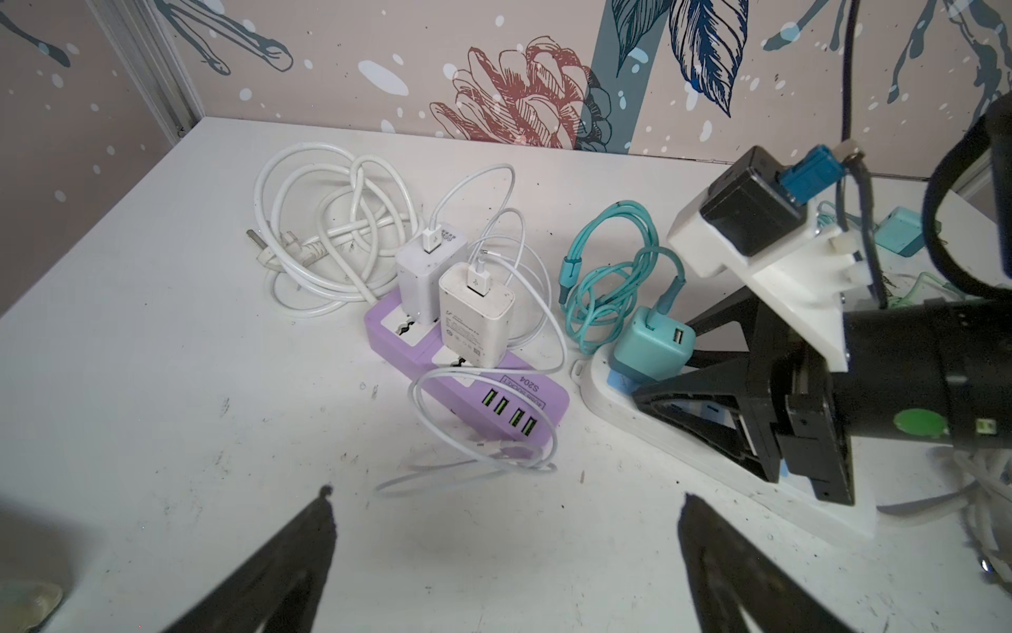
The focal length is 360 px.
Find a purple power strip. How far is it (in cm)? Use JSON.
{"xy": [500, 420], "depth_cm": 22.9}
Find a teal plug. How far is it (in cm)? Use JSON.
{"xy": [651, 352], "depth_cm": 23.0}
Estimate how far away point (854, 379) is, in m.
0.158
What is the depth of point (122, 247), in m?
0.318
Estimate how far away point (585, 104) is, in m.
0.515
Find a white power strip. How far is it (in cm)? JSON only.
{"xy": [841, 524], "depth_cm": 21.9}
